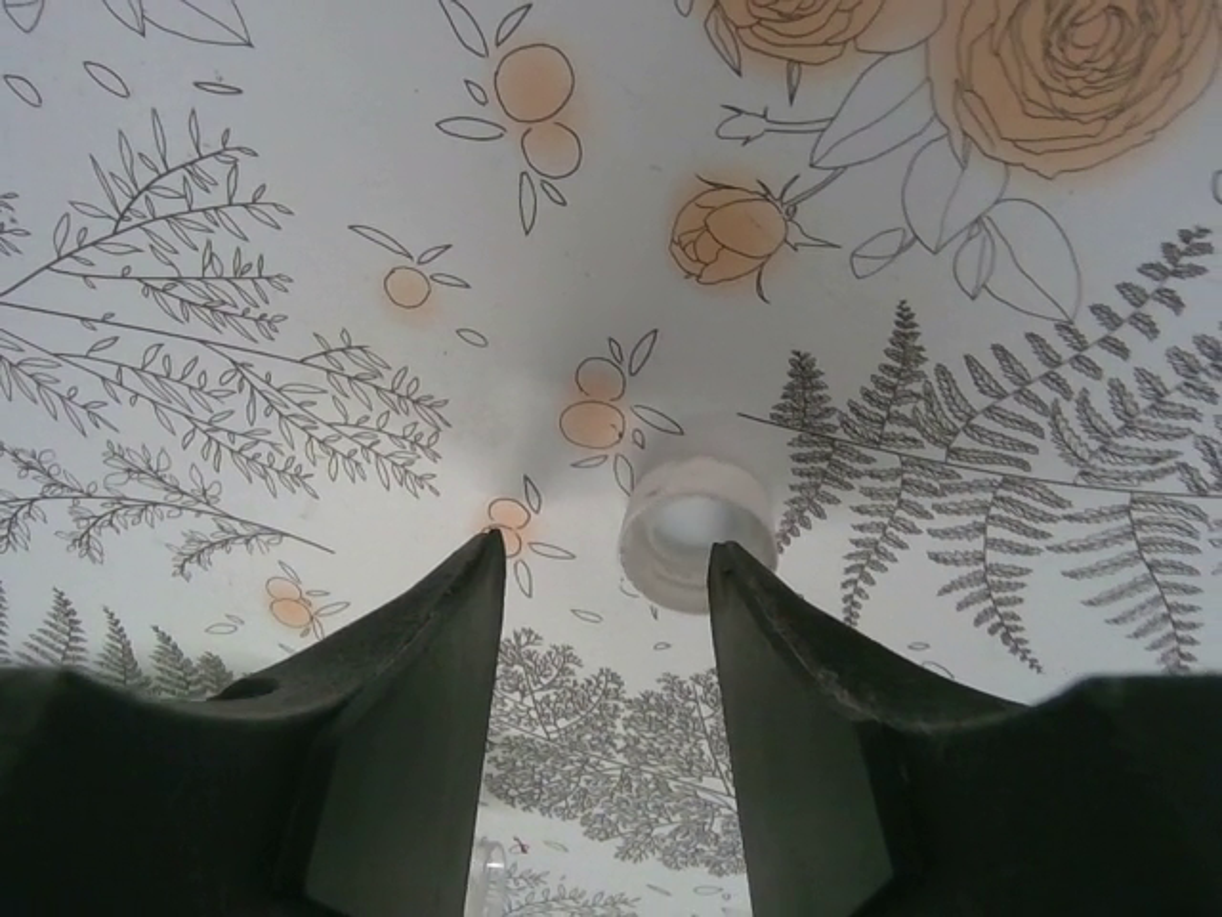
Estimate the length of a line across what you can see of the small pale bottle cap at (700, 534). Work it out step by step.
Actual size ≈ 3.2 cm
Edges: (619, 553), (766, 519)
Size in the image = √((766 - 619)² + (553 - 519)²) = 151 px
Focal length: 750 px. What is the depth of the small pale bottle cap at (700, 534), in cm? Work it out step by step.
Distance = focal length · actual size / size in the image = 750 · 3.2 / 151 = 15.9 cm
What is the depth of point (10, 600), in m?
0.194
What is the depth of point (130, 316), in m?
0.146
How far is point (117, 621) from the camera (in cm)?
19.4
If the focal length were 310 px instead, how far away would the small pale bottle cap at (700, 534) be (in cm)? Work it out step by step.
Distance = focal length · actual size / size in the image = 310 · 3.2 / 151 = 6.6 cm
